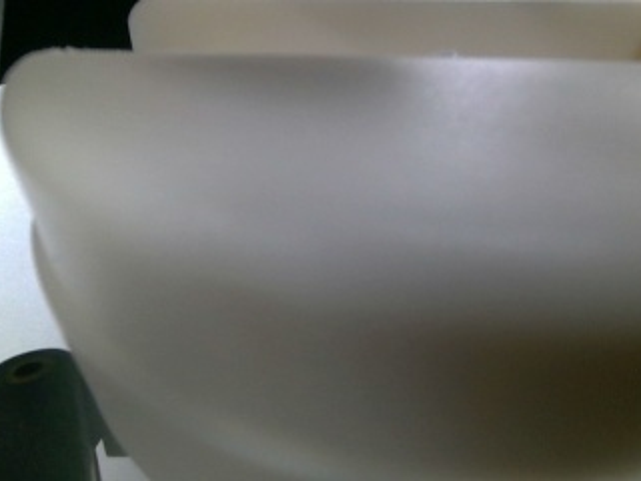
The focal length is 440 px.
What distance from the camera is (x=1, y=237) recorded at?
0.205 m

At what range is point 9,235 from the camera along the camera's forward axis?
0.676 feet

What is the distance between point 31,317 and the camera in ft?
0.547

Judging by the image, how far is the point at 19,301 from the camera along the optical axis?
174 mm
